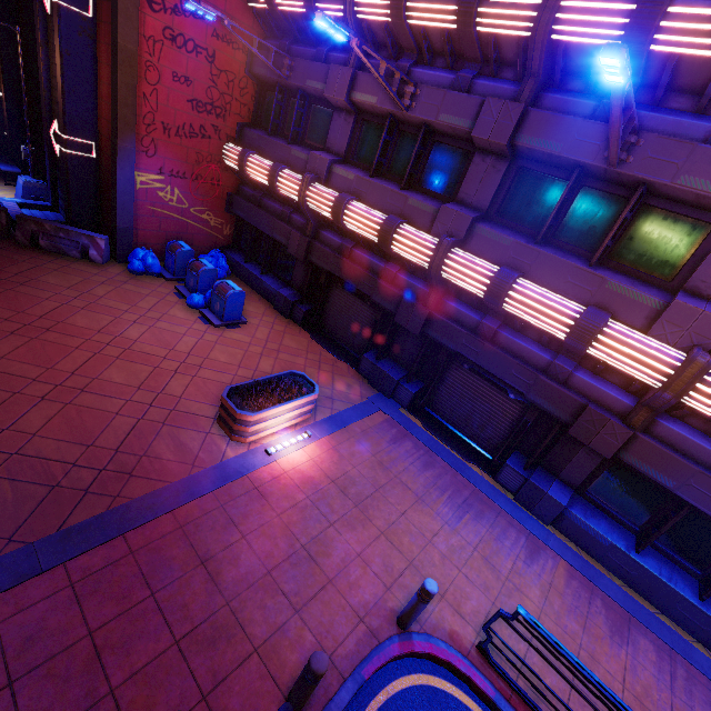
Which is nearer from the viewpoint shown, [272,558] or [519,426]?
[272,558]

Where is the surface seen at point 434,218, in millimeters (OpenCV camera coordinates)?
(1993, -3443, 8922)

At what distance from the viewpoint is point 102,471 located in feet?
19.6

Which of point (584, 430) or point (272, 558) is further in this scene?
point (584, 430)

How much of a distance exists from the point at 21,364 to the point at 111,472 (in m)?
3.55

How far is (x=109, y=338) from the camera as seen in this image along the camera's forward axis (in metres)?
8.95

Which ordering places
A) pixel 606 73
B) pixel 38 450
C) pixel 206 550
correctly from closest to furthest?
pixel 606 73
pixel 206 550
pixel 38 450

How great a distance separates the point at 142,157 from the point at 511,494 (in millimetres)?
14912

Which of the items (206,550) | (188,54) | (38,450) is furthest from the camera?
(188,54)

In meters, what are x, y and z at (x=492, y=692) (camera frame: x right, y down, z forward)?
(1.96, 4.83, 5.09)

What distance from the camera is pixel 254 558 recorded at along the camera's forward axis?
560 cm

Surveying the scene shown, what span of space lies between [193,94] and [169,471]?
39.4 ft

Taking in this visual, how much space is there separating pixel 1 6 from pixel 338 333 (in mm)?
19471

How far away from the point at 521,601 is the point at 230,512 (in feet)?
17.9

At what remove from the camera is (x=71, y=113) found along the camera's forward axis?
1139 cm

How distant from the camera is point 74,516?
528 cm

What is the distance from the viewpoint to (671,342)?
6.34 metres

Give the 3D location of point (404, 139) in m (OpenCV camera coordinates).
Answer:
(1.37, -5.98, 9.84)

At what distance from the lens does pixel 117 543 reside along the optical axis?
16.9ft

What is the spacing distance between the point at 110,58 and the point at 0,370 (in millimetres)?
9744

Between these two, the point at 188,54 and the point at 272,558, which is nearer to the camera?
the point at 272,558

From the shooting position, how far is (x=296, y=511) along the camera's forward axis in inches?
257

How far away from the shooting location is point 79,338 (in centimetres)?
860
